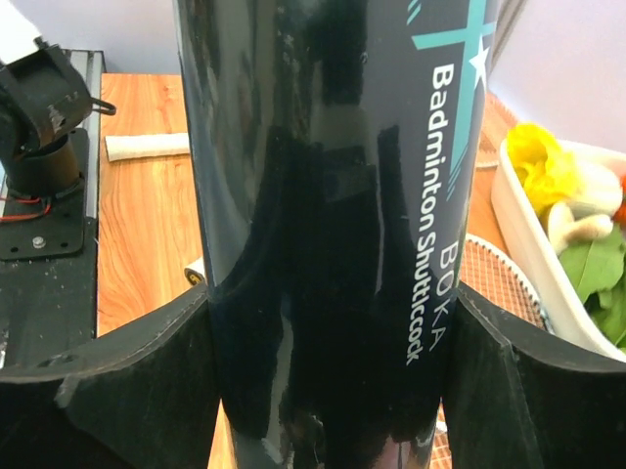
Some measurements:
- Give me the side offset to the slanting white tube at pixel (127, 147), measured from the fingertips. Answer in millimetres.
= 241 left
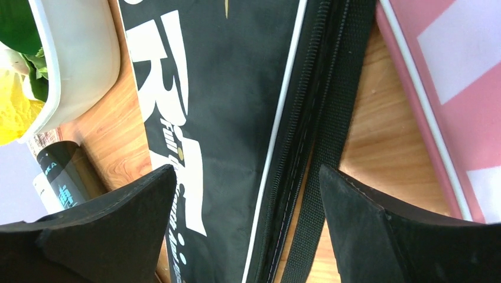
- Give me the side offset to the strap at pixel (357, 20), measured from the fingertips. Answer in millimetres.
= 60 right
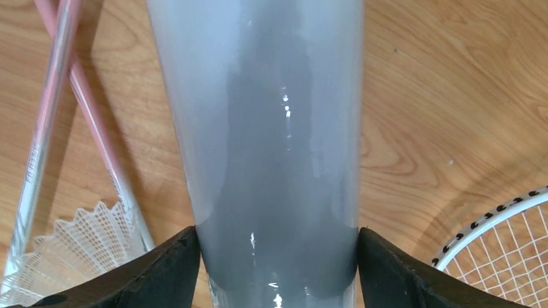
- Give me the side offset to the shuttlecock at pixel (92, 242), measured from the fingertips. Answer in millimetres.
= 97 left
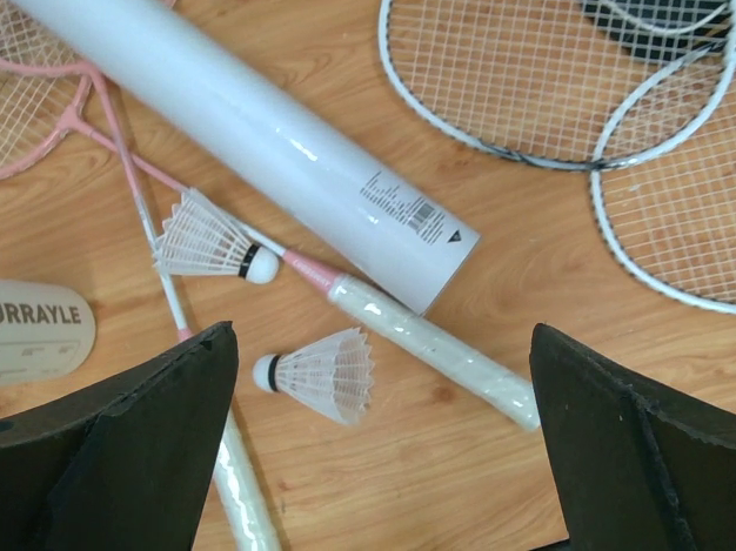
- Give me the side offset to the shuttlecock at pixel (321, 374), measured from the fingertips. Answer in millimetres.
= 39 left
